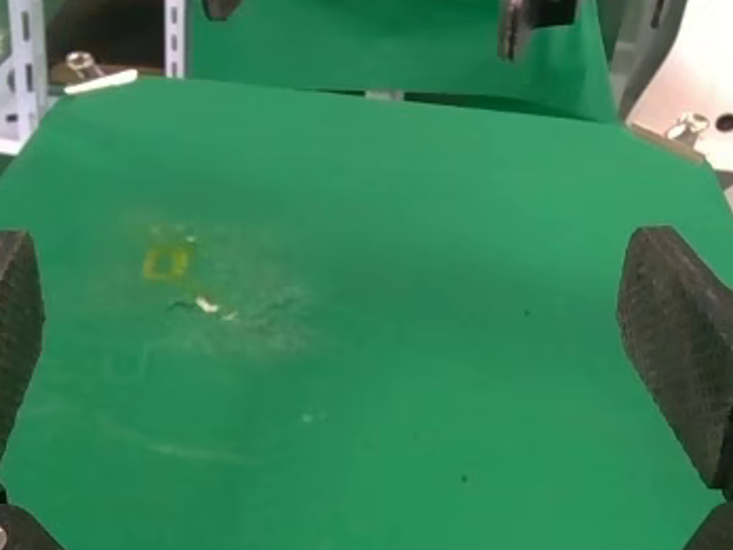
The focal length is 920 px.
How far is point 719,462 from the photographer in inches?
5.28

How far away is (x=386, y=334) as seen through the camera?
56.3 centimetres

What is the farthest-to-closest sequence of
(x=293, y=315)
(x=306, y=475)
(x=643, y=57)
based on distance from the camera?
(x=643, y=57) > (x=293, y=315) > (x=306, y=475)

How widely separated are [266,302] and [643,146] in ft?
1.22

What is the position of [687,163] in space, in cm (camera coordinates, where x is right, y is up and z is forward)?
(25.3, 9.1, 75.6)

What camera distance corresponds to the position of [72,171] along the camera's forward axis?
0.64m

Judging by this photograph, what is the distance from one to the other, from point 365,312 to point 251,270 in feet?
0.26

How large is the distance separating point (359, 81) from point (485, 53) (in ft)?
0.55

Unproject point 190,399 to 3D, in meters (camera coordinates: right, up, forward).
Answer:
(-0.097, -0.068, 0.501)

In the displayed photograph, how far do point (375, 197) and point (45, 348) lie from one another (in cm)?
26.6

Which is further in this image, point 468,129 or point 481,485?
point 468,129

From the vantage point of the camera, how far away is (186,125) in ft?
2.33

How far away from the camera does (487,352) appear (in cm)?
56.2

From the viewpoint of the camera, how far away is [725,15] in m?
1.38

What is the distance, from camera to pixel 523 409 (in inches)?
20.86

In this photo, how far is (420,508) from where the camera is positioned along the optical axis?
0.47 metres

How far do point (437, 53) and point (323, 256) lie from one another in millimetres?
654

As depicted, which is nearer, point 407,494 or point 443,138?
point 407,494

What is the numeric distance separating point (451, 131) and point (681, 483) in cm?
35.2

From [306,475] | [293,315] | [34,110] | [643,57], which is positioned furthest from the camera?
[643,57]

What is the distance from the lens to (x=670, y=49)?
142.7 cm

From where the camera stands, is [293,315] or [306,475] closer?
[306,475]

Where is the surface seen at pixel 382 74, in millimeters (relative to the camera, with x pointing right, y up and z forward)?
(19, 267, 1213)
